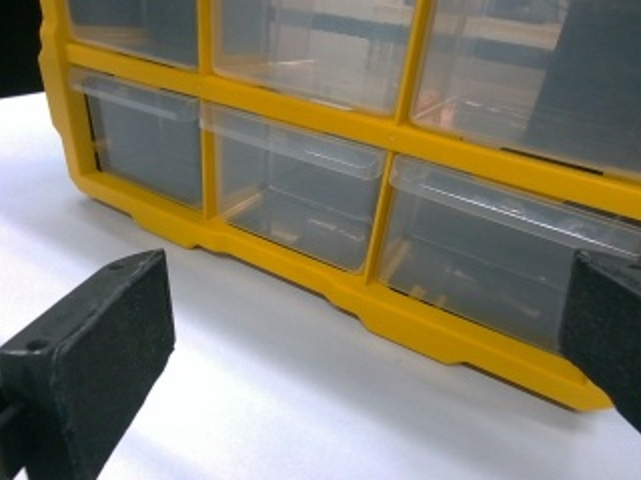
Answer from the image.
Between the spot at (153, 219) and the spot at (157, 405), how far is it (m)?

0.153

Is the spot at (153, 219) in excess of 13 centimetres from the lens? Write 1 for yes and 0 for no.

1

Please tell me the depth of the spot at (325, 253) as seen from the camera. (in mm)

268

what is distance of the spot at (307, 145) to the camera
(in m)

0.229

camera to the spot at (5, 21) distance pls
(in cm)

122.4

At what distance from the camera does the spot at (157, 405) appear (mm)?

200

